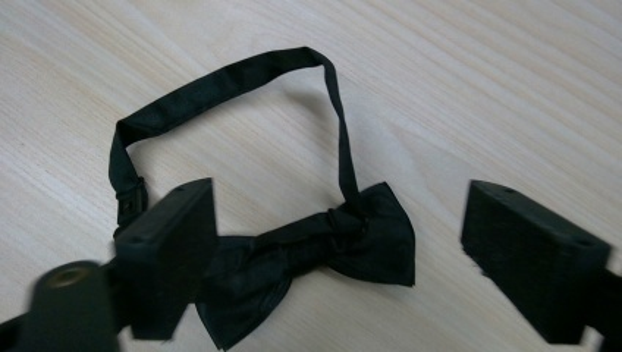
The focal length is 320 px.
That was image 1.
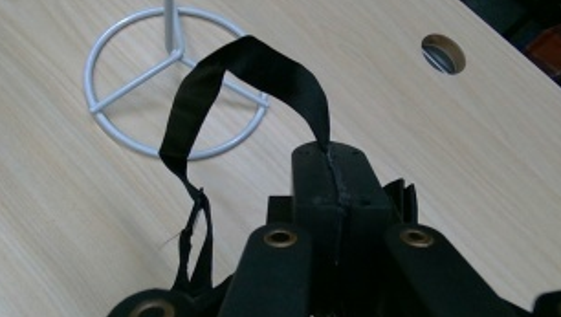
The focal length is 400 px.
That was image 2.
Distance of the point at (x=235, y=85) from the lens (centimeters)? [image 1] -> 15.6
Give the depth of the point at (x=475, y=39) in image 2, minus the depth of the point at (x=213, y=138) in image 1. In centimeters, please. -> 25.2
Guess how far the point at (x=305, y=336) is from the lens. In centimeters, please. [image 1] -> 15.0
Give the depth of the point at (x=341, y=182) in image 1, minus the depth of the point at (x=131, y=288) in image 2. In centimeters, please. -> -8.8
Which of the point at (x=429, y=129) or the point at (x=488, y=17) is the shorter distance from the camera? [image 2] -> point at (x=429, y=129)
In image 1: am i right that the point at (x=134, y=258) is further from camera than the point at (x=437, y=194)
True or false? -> False.
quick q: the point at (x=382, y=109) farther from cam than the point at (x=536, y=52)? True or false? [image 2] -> False.
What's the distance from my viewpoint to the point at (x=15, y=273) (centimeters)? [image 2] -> 23.4
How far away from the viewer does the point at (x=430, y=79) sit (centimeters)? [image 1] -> 16.5
